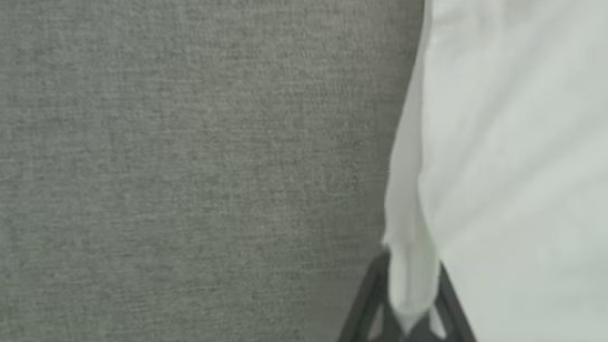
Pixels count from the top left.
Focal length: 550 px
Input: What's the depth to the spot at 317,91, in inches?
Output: About 6.4 in
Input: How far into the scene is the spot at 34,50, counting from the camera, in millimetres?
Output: About 157 mm
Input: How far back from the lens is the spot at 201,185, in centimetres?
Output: About 15.6 cm
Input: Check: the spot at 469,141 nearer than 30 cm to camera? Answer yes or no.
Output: Yes
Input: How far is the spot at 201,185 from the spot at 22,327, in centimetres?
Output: About 5.9 cm
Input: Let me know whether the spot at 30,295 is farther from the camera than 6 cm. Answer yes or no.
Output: Yes
